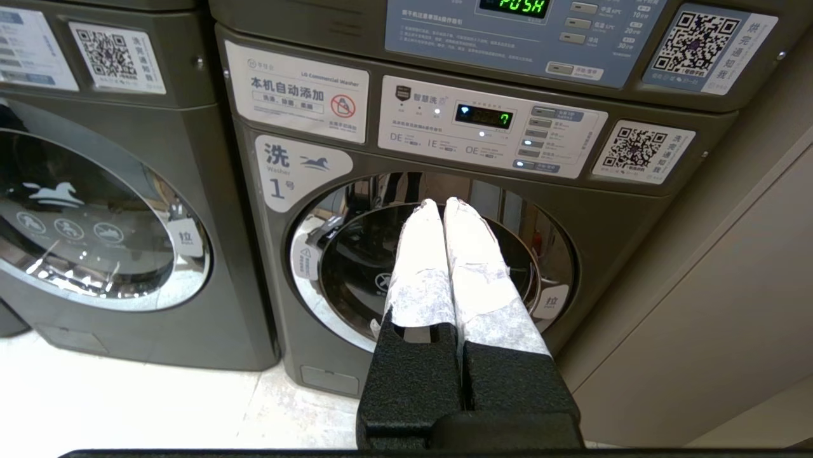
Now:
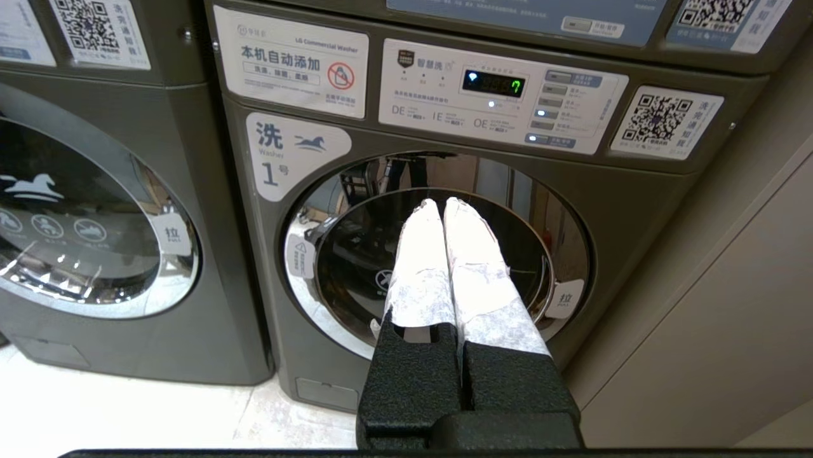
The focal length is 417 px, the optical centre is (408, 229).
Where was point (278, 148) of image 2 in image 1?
[285, 166]
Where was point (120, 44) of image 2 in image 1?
[138, 71]
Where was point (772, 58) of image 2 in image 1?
[738, 99]
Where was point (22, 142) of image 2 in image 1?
[46, 154]
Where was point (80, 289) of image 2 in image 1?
[101, 284]
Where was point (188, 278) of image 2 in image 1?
[199, 274]
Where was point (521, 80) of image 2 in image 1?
[509, 114]
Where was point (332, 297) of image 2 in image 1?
[333, 292]
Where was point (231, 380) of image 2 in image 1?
[240, 365]
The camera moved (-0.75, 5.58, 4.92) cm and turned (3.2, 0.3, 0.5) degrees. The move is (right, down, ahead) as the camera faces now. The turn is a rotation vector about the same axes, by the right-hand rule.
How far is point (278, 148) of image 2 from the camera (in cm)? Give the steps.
Same point in image 1: (285, 166)
Lens distortion: small
Corrected for the turn = (285, 166) rotated by (-3.2, -0.3, -0.5) degrees = (283, 191)
Parallax in y = 191 - 148 = 43 px
Pixels from centre = 191 - 229 = -38 px
Depth = (focal length * move down - pixels from centre * move ahead) / parallax = (417 * 5.58 - (-38) * 4.92) / 43 = (2326.86 - (-186.96)) / 43 = 2513.82 / 43 = 58.5 cm
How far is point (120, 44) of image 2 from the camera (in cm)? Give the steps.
Same point in image 1: (138, 71)
Lens distortion: small
Corrected for the turn = (138, 71) rotated by (-3.2, -0.3, -0.5) degrees = (139, 99)
Parallax in y = 99 - 44 = 55 px
Pixels from centre = 99 - 229 = -130 px
Depth = (focal length * move down - pixels from centre * move ahead) / parallax = (417 * 5.58 - (-130) * 4.92) / 55 = (2326.86 - (-639.6)) / 55 = 2966.46 / 55 = 53.9 cm
